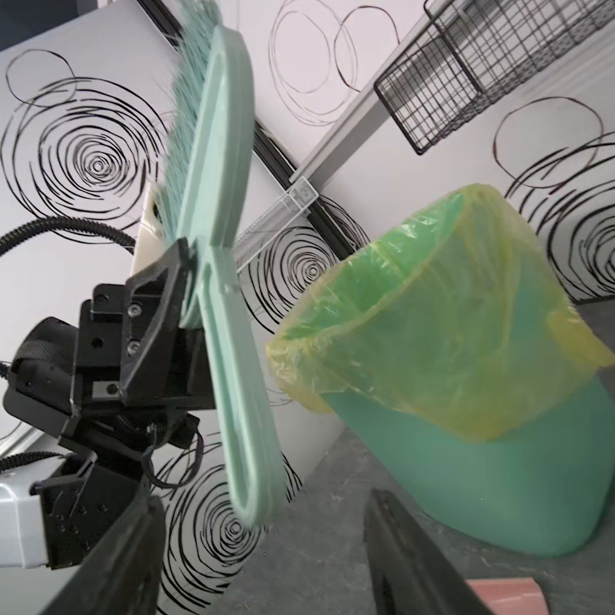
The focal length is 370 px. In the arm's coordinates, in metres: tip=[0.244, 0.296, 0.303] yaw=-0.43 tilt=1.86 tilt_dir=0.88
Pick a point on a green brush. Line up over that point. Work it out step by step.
Green brush: at (214, 61)
Where the gripper would land: (257, 509)
Offset right in the picture ≈ 0.070 m (as if seen from straight overhead; perspective puts the point's pixel left of the landing spot)
Offset up in the picture ≈ 0.043 m
Picture right, in the arm's axes = (cos(yaw), sin(yaw)) = (cos(-0.43), sin(-0.43)) = (0.909, -0.417)
Picture up, in the arm's axes = (-sin(yaw), cos(yaw)) = (0.417, 0.909)
Move = offset right × picture right + offset up × picture up = 0.070 × (0.909, -0.417) + 0.043 × (0.417, 0.909) = (0.082, 0.010) m
Target = tip + move = (0.244, 0.296) + (0.082, 0.010) = (0.326, 0.306) m
Length of the move = √(0.082² + 0.010²) = 0.083 m
Lined up to begin with (within 0.02 m)? 0.083 ≥ 0.02, so no
